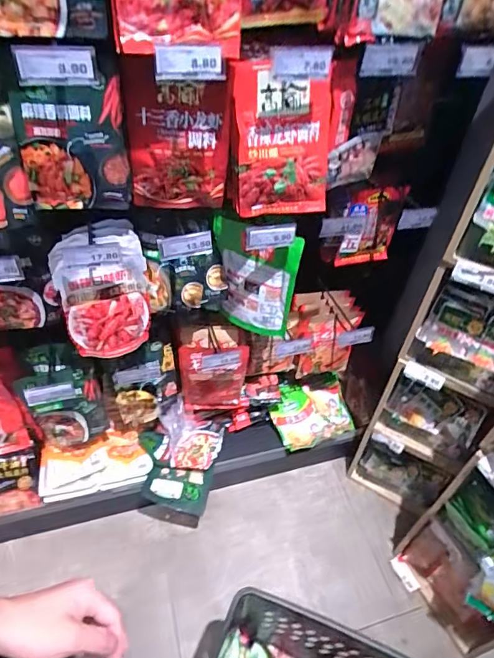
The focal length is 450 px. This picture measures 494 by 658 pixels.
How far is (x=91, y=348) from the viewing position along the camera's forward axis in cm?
99.8

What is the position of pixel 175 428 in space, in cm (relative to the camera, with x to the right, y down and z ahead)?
(-22.1, 30.7, 139.8)

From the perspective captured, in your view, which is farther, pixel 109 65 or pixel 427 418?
pixel 427 418

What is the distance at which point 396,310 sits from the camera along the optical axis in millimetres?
1685

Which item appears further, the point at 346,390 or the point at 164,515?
the point at 346,390

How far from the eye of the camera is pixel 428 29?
78.4cm

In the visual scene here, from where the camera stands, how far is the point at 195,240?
2.854ft

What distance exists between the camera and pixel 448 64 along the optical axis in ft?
3.300

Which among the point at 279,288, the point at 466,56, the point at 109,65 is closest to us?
the point at 109,65

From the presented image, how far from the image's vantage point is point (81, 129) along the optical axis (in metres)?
0.777

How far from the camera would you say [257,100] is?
2.710 ft

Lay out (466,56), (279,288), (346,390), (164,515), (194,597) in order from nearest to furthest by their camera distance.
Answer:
(466,56) → (279,288) → (194,597) → (164,515) → (346,390)

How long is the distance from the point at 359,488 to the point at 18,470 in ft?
3.451

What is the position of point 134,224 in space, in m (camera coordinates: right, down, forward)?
(-0.249, -0.232, 1.004)

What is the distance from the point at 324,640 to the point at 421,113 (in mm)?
1147

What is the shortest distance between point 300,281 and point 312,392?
15.52 inches

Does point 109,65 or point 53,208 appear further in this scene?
point 53,208

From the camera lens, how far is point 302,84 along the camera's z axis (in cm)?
79.1

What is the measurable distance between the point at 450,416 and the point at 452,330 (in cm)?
30.0

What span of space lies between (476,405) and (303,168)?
0.825 m

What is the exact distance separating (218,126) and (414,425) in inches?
37.51

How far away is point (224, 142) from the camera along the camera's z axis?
0.868 meters

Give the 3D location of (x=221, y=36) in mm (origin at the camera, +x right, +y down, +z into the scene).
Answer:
(-43, -485, 753)
